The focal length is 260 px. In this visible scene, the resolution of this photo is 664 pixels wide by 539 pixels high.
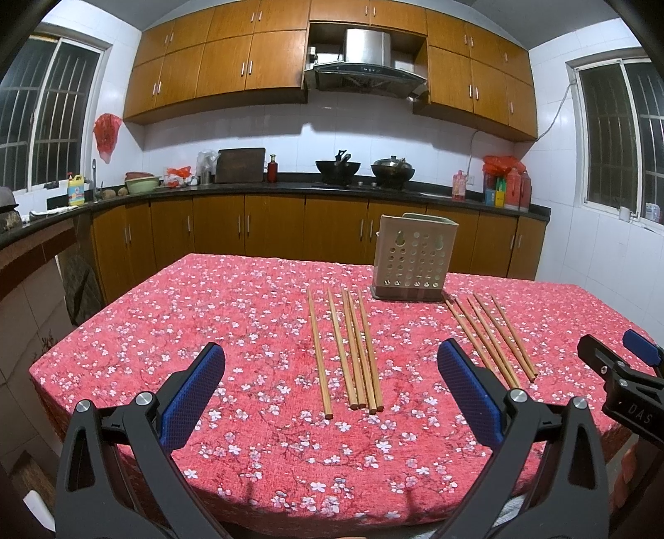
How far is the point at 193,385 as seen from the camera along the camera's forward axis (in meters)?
0.079

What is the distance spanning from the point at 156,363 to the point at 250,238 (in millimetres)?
1409

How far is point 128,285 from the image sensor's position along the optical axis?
128.0 cm

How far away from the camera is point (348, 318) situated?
36.3cm

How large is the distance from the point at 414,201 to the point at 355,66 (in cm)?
101.2

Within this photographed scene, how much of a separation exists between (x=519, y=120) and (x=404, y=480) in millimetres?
2478

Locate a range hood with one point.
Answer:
(364, 62)

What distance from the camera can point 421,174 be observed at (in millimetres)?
1985

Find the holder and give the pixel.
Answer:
(413, 263)

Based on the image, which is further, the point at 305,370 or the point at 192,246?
the point at 192,246

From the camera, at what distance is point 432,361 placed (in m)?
0.278

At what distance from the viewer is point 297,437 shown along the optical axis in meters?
0.176

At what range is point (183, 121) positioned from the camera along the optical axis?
1776 mm

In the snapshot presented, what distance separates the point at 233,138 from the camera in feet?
6.111

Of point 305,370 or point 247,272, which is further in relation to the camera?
point 247,272

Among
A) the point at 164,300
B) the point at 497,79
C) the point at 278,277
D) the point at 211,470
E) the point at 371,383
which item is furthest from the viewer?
the point at 497,79

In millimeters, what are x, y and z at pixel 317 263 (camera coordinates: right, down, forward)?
(-32, -13, 588)

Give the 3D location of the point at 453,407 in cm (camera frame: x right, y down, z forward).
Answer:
(12.2, 13.8, 20.7)

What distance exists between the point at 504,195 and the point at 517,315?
1942mm
